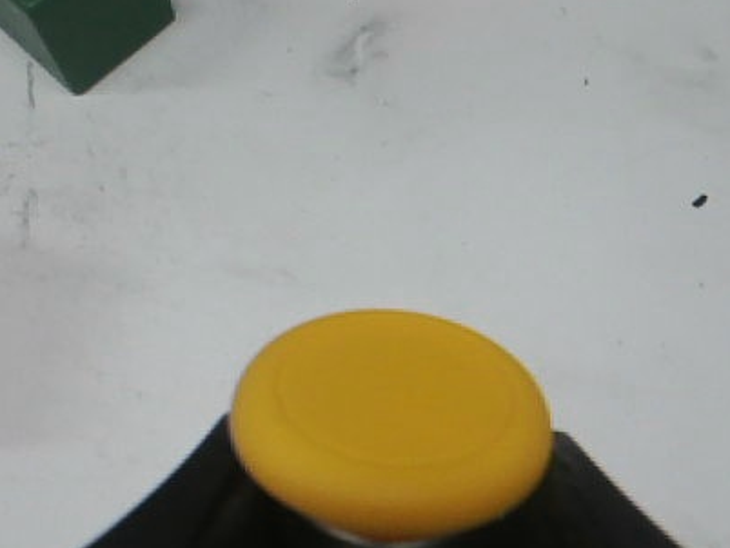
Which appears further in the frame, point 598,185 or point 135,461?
point 598,185

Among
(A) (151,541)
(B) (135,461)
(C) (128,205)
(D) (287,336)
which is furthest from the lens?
(C) (128,205)

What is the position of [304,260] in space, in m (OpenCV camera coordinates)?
(-0.020, -0.005, 0.301)

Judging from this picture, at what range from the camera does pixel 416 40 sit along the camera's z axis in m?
0.33

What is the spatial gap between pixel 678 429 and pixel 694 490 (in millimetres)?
19

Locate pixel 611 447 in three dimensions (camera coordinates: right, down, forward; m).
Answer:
(0.077, 0.054, 0.276)

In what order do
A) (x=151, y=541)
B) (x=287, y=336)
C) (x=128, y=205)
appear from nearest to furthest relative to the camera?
(x=151, y=541)
(x=287, y=336)
(x=128, y=205)

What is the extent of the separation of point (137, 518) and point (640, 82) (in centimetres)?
28.3

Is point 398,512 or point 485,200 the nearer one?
point 398,512

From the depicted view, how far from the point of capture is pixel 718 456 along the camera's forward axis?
0.27m

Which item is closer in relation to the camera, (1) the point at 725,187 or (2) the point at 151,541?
(2) the point at 151,541

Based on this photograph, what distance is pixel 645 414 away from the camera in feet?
0.92

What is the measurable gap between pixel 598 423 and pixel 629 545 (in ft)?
0.65

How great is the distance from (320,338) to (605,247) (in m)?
0.21

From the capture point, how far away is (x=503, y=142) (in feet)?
1.04

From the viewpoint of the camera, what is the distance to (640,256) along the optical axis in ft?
0.99

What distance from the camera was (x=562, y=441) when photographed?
110 millimetres

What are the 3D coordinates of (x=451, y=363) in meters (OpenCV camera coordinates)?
(0.011, 0.011, 0.110)

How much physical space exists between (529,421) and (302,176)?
8.69 inches

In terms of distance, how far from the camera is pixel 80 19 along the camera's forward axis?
300 millimetres

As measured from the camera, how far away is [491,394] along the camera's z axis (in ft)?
0.34

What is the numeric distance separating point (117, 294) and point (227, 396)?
0.168ft

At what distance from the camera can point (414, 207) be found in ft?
1.01
